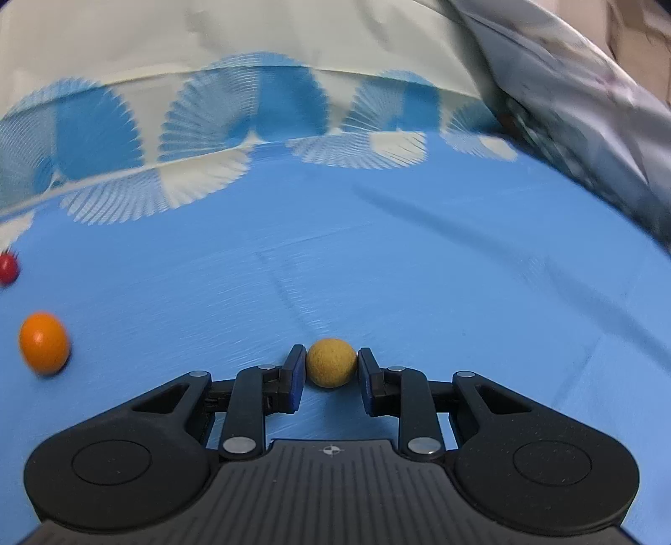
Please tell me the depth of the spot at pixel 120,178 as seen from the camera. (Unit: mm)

About 326 millimeters.

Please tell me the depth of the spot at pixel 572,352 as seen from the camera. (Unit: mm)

About 174 millimeters.

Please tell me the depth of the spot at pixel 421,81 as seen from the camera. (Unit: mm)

About 523 millimeters.

